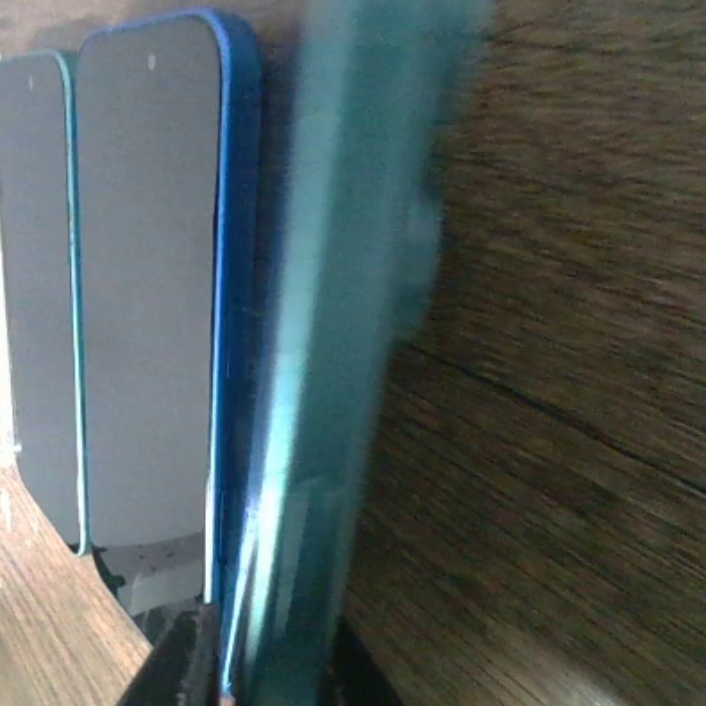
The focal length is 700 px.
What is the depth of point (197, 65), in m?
0.122
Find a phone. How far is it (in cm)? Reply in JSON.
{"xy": [33, 124], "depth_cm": 19.6}
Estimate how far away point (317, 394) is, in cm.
6.7
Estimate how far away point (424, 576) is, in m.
0.109
